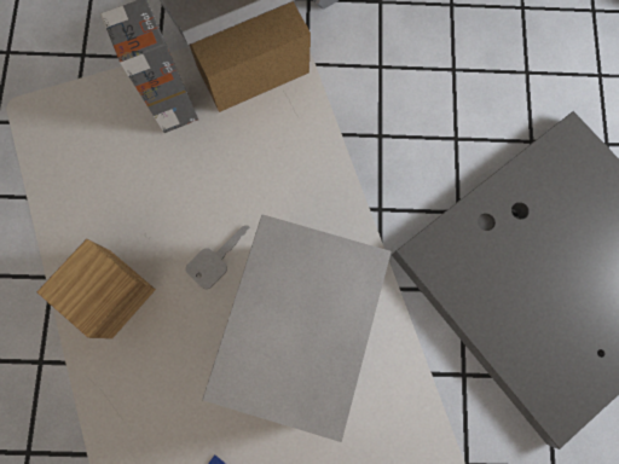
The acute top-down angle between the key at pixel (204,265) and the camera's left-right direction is 47 deg.
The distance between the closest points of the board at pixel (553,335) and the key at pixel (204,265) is 4.0 inches.
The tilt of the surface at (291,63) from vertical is 0 deg.
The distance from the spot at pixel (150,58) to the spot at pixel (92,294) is 5.6 inches.
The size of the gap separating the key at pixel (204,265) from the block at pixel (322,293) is 0.7 inches.
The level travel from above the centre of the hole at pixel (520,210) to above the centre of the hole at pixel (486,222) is 1.0 inches.
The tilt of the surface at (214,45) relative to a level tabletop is 0 deg.
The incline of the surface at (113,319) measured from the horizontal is 89 deg.
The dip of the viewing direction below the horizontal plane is 78 deg.
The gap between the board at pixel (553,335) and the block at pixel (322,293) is 0.8 inches.
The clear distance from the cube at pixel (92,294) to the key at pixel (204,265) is 0.9 inches.
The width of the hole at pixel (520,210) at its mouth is 0.5 inches.
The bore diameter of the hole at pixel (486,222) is 0.5 inches.
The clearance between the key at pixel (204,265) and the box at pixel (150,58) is 3.4 inches.
